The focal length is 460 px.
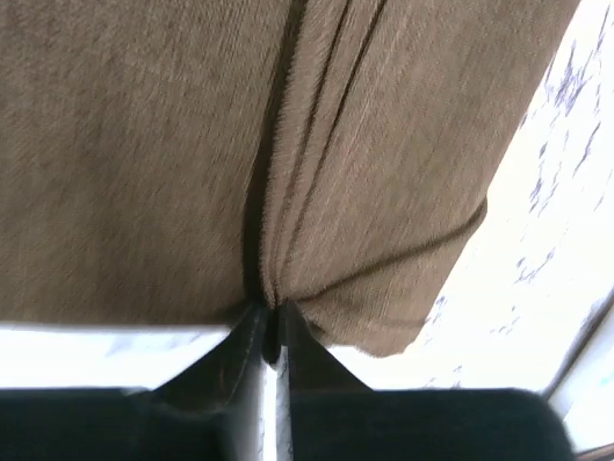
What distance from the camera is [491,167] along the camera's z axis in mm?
167

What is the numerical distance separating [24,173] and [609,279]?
10.98 inches

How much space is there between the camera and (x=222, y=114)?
119 millimetres

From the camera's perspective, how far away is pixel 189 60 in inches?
4.33

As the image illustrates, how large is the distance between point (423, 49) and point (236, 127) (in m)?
0.057

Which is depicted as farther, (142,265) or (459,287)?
(459,287)

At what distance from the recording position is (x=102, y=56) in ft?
0.335

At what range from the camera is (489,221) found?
189 millimetres

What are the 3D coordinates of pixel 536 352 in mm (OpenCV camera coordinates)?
(131, 70, 259)

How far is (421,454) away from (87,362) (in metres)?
0.141

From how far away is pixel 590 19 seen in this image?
161 mm

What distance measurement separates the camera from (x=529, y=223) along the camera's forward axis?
201mm

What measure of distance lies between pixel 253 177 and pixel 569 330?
0.735 feet

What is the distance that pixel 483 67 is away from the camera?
0.141m

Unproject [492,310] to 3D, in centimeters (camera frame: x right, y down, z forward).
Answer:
(9.0, 3.9, 22.2)

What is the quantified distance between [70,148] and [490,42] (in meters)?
0.120

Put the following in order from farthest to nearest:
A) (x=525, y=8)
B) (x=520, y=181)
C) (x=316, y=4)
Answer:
1. (x=520, y=181)
2. (x=525, y=8)
3. (x=316, y=4)

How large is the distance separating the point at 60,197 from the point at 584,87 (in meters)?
0.183

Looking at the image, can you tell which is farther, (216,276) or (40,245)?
(216,276)

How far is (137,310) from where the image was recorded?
0.137m

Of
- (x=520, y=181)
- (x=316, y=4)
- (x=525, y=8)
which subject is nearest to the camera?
(x=316, y=4)

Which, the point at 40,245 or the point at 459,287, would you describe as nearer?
the point at 40,245

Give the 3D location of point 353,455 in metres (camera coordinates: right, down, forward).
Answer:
(0.003, 0.015, 0.030)
